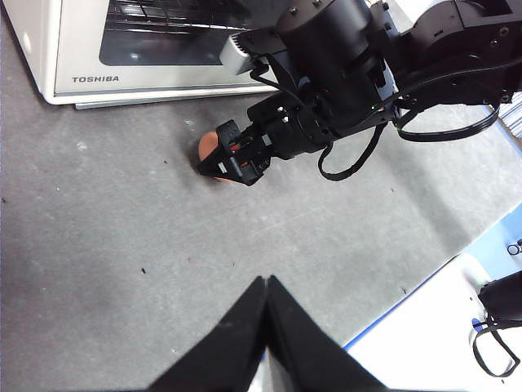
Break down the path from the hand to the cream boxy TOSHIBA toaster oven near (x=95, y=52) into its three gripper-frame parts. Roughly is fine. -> Left: 6 inches, up: 3 inches, forward: 9 inches.
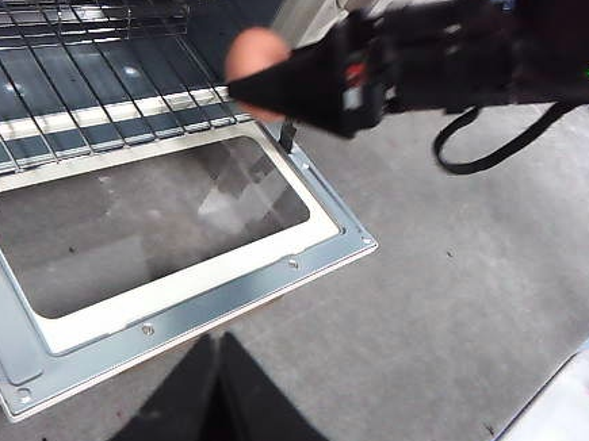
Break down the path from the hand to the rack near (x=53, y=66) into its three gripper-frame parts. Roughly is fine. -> Left: 5 inches, up: 0 inches, forward: 15 inches.
